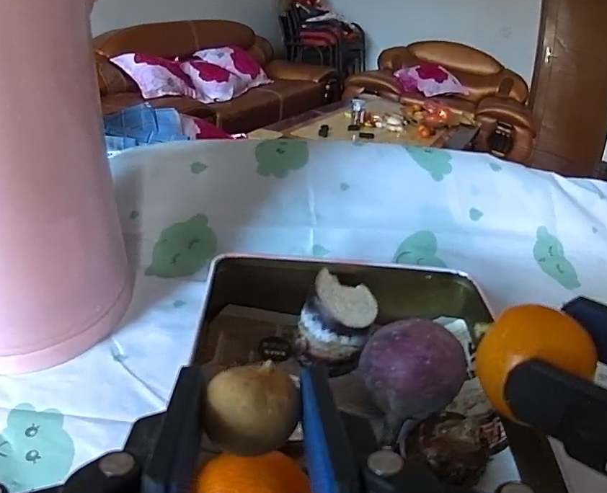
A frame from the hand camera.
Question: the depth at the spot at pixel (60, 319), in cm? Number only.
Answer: 20.7

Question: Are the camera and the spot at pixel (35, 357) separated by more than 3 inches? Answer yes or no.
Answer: yes

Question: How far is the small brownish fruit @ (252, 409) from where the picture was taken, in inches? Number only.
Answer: 4.0

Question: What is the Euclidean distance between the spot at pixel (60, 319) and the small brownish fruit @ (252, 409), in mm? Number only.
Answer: 158

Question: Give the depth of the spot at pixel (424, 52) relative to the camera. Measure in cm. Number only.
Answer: 354.1

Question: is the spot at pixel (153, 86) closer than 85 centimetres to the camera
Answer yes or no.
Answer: no

